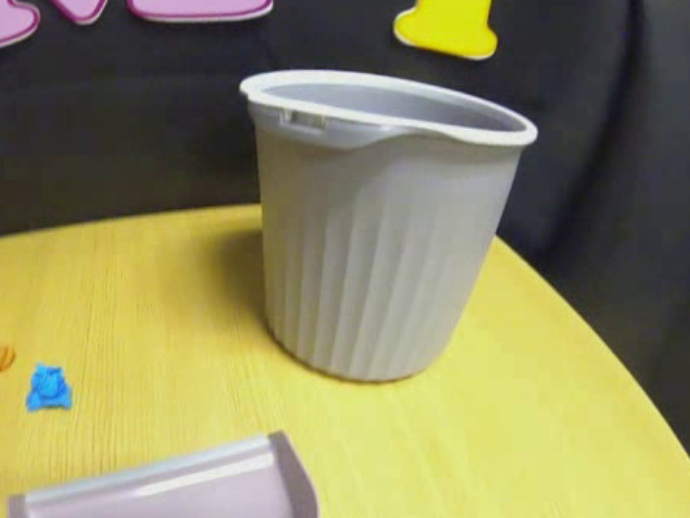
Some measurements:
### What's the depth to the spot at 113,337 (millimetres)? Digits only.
432

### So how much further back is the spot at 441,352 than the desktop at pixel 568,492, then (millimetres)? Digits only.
99

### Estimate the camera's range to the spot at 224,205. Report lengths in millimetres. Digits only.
681

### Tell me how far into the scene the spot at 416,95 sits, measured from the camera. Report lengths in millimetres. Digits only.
442

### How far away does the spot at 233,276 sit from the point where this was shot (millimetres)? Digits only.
554

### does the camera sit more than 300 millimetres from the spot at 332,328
Yes

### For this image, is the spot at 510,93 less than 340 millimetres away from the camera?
No

